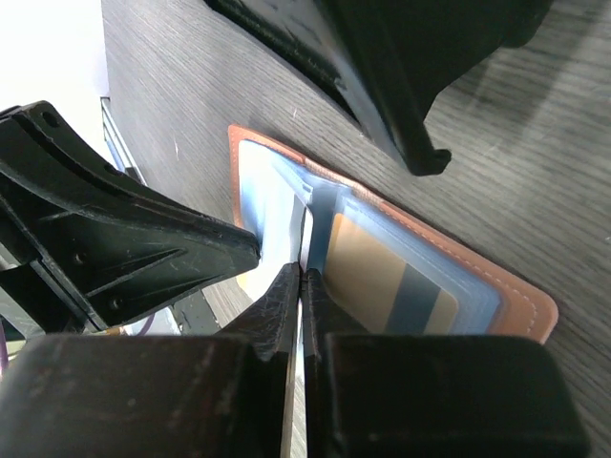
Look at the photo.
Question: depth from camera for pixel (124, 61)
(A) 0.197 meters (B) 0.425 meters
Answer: B

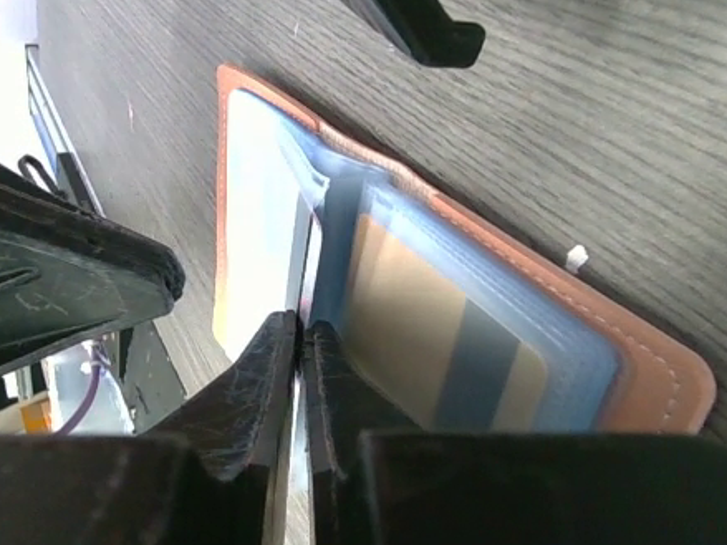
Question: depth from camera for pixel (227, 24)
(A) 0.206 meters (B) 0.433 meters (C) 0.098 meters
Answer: A

